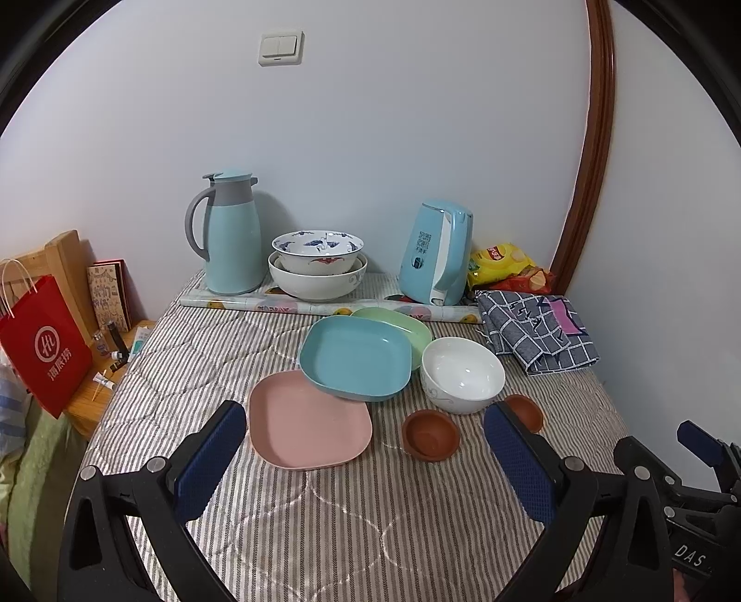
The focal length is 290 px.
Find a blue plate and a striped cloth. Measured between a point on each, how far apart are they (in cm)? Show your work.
Blue plate: pixel (353, 358), depth ≈ 39.0 cm
Striped cloth: pixel (384, 525), depth ≈ 24.0 cm
Offset across the image ≈ 16.5 cm
Depth offset = 39.0 - 24.0 = 15.0 cm
Straight-line distance = sqrt(offset across the image^2 + depth offset^2) = sqrt(16.5^2 + 15.0^2) = 22.3 cm
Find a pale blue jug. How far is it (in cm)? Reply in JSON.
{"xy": [232, 245], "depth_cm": 48.2}
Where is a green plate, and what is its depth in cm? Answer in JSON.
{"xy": [417, 333], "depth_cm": 47.9}
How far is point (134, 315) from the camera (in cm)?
67.8
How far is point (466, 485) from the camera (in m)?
0.281
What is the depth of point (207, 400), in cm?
33.4
